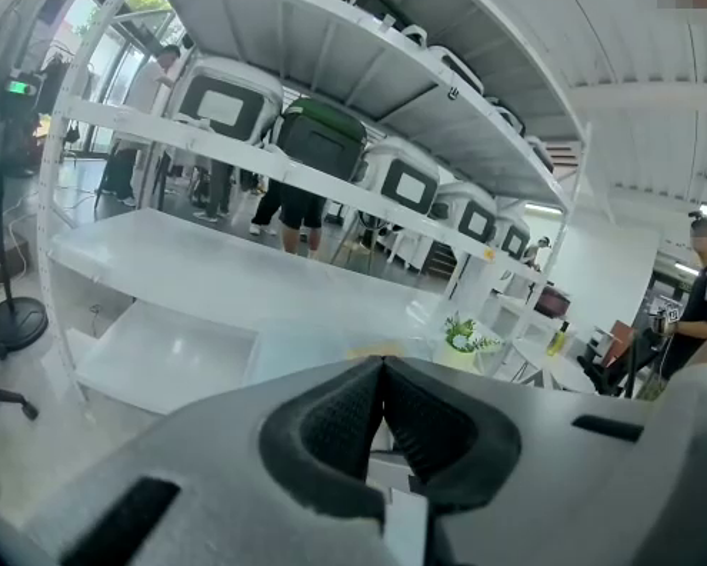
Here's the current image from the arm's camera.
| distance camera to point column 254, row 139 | 20.2 inches. |
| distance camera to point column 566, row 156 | 93.4 inches. |
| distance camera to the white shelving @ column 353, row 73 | 22.2 inches. |
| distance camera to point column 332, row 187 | 18.1 inches. |
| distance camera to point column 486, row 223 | 33.9 inches. |
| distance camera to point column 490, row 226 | 34.8 inches. |
